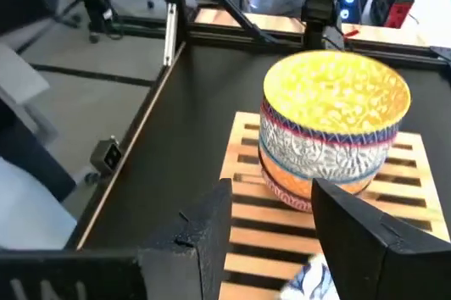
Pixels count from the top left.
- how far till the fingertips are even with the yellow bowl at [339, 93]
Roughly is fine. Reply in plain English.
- Along the tool axis, the yellow bowl at [339, 93] sits beyond the tool tip by 17 cm.
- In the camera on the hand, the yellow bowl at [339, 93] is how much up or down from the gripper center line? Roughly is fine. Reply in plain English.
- In the wrist view, the vertical jog that puts the tool tip in line with the yellow bowl at [339, 93] is 1 cm up.
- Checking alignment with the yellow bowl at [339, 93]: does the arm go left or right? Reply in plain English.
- From the hand's current position, the yellow bowl at [339, 93] is to the right.
